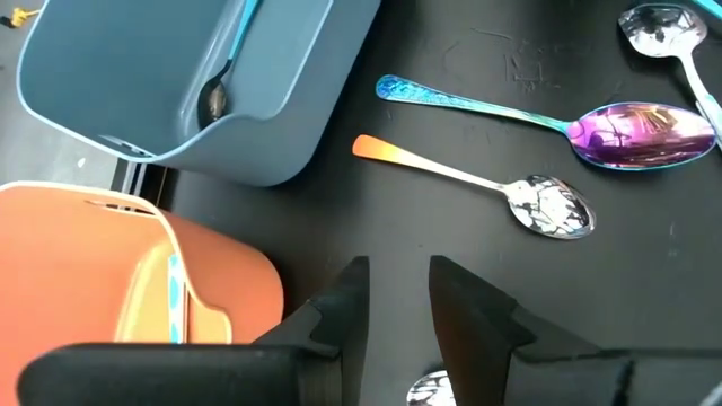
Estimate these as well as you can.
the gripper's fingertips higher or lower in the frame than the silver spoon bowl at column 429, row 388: Higher
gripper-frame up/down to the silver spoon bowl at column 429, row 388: Down: 12 cm
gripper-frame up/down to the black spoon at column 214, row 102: Up: 3 cm
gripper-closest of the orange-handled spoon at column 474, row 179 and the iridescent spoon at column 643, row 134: The orange-handled spoon
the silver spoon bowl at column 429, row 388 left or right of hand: Right
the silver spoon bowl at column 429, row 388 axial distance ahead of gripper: 7 cm
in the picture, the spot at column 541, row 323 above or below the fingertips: Below
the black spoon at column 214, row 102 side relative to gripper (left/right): Left
